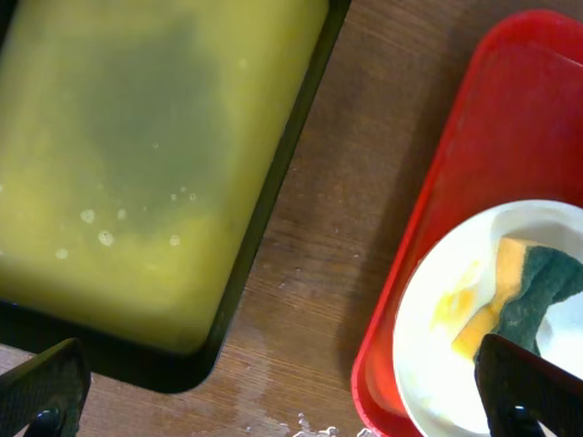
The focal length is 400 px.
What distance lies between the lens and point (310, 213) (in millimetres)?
264

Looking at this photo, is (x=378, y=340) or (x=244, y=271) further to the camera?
(x=378, y=340)

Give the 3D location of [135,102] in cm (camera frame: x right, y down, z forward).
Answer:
(-9.7, -7.2, 24.2)

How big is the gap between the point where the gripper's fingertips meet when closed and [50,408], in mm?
50

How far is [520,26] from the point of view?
0.857 ft

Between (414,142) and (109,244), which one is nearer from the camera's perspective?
(109,244)

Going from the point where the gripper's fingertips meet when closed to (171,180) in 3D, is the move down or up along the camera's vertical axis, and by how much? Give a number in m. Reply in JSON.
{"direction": "up", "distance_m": 0.058}

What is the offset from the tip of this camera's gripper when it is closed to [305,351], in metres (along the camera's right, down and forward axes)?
(0.012, 0.057, 0.173)

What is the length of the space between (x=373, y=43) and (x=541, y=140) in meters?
0.138

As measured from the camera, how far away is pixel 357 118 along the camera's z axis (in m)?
0.264

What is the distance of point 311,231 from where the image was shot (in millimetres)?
264

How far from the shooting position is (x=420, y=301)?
266mm

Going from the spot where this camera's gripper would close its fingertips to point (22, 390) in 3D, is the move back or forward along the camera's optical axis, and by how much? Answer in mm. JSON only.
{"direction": "back", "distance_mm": 24}

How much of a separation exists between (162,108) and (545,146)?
265mm

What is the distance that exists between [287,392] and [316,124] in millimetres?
183

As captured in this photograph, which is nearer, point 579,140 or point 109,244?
point 109,244

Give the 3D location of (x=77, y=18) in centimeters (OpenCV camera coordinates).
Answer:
(-13.0, -12.1, 23.5)

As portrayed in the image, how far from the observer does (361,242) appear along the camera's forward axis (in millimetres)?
269

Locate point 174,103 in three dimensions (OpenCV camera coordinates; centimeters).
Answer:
(-7.3, -7.2, 24.5)

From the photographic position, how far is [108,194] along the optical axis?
243mm

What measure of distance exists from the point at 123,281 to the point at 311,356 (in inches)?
5.27

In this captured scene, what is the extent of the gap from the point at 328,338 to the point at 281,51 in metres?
0.192

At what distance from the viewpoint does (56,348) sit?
0.084 meters

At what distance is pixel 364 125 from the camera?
26.5 centimetres

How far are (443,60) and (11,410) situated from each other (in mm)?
291
